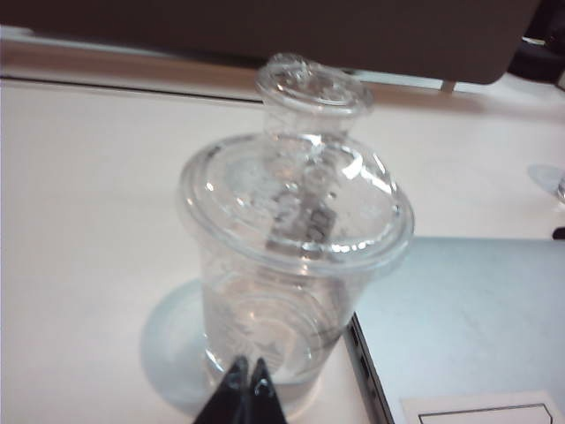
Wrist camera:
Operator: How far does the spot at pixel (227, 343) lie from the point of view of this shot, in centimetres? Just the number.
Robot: 17.5
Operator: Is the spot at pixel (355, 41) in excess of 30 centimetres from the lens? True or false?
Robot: true
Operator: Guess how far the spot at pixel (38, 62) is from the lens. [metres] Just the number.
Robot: 0.523
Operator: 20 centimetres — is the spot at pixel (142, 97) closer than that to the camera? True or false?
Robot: false
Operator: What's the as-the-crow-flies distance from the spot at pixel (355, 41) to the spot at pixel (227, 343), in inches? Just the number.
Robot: 23.7
